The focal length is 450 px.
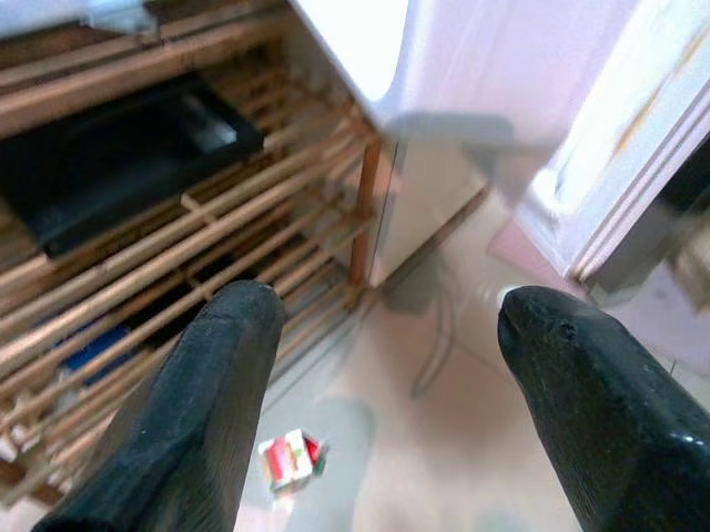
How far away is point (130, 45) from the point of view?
0.985ft

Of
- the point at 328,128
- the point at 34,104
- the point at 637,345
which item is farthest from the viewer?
the point at 328,128

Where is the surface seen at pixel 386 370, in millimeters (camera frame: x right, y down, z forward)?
(60, 206, 860)

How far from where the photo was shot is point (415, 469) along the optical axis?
29.93 inches

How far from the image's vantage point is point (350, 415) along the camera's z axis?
2.645ft

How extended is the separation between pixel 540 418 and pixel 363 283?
0.78 metres

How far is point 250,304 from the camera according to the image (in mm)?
84

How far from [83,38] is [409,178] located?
0.48m

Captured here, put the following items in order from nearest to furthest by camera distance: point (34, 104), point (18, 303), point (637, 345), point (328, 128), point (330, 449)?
point (637, 345) → point (34, 104) → point (18, 303) → point (328, 128) → point (330, 449)

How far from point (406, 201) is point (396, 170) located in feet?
0.28

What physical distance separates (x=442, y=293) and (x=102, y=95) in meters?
0.79

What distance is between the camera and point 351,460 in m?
0.76

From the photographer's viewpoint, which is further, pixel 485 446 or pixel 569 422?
pixel 485 446

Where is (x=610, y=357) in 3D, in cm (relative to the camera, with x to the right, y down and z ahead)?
(3.8, 1.4, 6.6)

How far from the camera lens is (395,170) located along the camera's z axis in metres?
0.67

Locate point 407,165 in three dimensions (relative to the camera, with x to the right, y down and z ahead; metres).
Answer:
(0.077, -0.147, 0.655)

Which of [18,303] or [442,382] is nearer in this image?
[18,303]

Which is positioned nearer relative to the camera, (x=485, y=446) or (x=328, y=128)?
(x=328, y=128)

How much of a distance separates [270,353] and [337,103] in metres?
0.55

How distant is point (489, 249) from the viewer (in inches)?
41.00

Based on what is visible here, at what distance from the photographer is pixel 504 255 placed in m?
1.03

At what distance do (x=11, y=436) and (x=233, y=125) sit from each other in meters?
0.39

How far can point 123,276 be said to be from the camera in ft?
1.40
